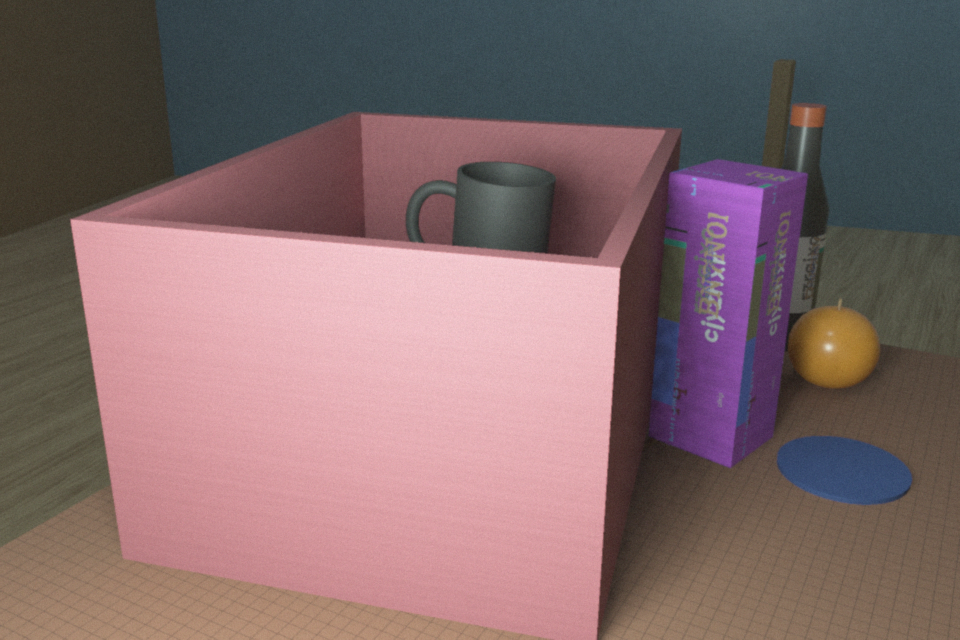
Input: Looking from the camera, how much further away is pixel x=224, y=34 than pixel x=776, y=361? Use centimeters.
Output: 392.6
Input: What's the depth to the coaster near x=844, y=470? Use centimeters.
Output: 69.6
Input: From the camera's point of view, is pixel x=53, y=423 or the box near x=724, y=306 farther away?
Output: pixel x=53, y=423
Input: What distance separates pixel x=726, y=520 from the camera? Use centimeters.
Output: 64.0
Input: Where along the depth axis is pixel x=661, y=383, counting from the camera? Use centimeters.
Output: 72.7
